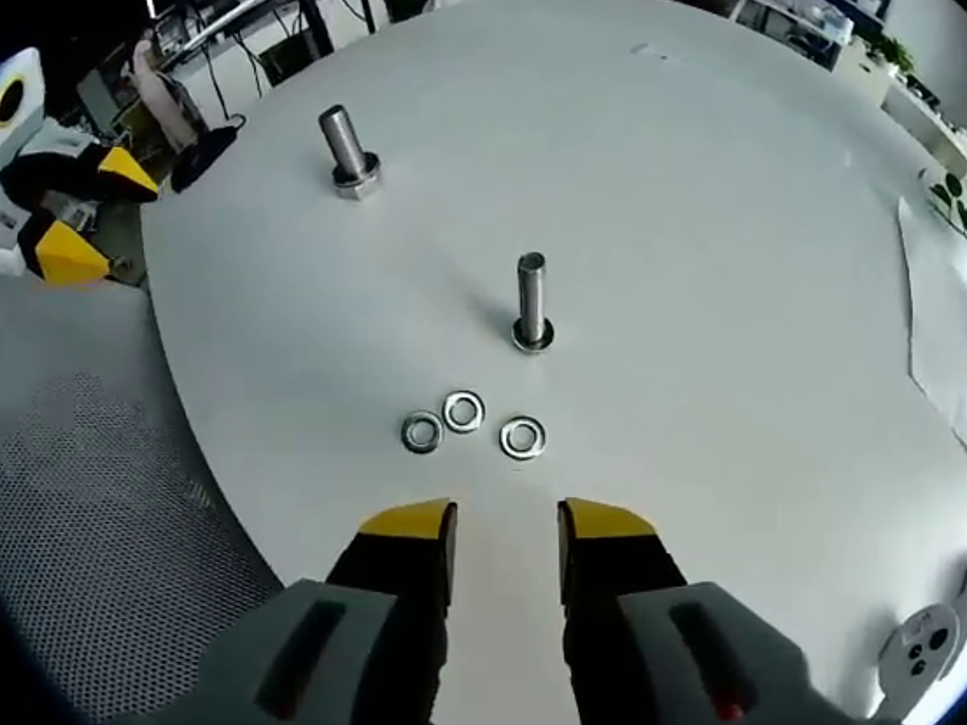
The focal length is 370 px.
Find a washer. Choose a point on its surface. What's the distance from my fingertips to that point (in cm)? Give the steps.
Where the fingertips would meet: pixel (523, 490), depth ≈ 12.8 cm
Washer: pixel (514, 422), depth ≈ 15.6 cm
Forward = object depth - fingertip depth = 15.6 - 12.8 = 2.8 cm
Right of the fingertips ≈ -0.2 cm
Down from the fingertips ≈ -1.9 cm
Total distance = sqrt(forward^2 + right^2 + down^2) = sqrt(2.8^2 + (-0.2)^2 + (-1.9)^2) = 3.4 cm
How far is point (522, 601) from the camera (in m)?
0.123
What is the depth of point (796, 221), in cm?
19.5
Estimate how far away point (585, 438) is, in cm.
15.1
